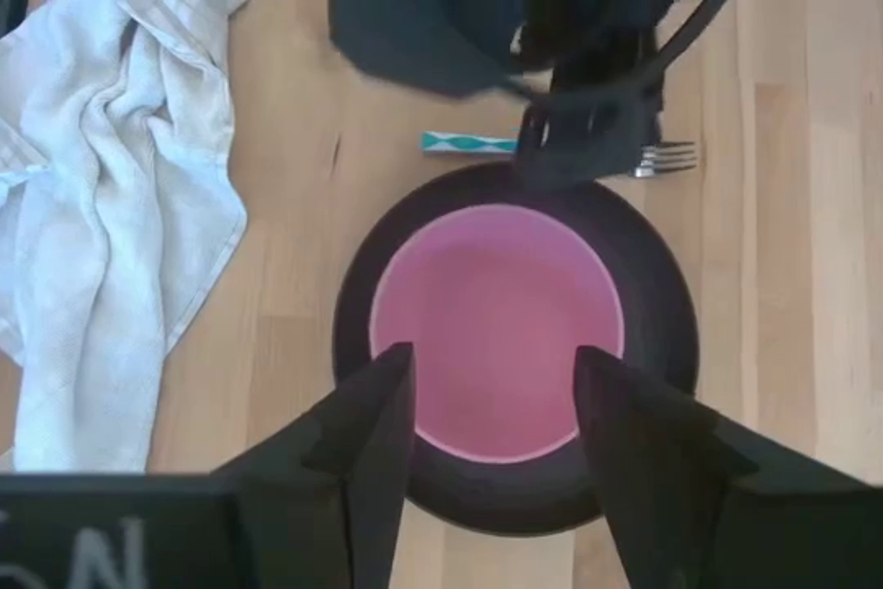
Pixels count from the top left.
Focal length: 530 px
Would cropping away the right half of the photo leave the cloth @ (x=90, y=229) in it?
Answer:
Yes
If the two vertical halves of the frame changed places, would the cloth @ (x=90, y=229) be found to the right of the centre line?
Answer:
Yes
